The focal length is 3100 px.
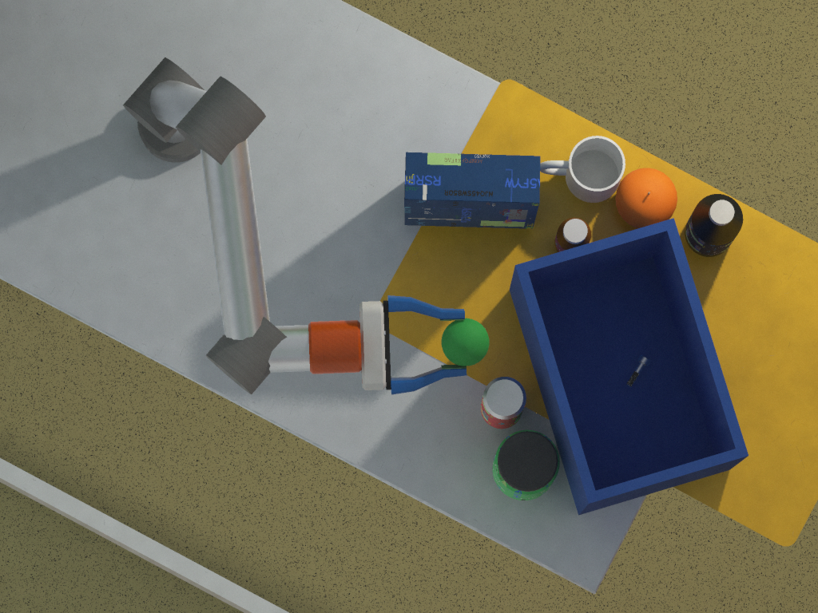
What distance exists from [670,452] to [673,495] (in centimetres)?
89.9

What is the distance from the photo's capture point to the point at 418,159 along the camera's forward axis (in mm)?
3766

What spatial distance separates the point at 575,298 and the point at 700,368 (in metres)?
0.220

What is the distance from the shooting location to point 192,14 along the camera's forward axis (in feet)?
13.109

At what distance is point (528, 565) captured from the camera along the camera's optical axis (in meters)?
4.793

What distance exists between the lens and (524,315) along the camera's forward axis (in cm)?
382.3

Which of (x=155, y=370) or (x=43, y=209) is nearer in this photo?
(x=43, y=209)

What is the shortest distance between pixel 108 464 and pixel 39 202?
0.930 meters

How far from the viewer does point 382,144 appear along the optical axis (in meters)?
3.974

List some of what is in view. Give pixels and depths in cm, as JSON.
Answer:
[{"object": "bottle", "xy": [572, 234], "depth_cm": 385.6}, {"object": "box", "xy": [471, 190], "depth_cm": 376.1}]

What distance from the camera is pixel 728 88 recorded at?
4891 mm

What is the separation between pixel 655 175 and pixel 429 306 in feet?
1.376

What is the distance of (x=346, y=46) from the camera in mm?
3990

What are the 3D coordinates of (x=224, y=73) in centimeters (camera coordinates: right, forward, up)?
(-23.7, 398.6, 30.0)

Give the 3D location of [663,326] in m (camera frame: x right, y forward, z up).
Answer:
(0.323, 3.939, -0.026)

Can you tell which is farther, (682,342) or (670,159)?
(670,159)

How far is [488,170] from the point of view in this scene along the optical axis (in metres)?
3.764

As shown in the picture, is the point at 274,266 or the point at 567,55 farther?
the point at 567,55
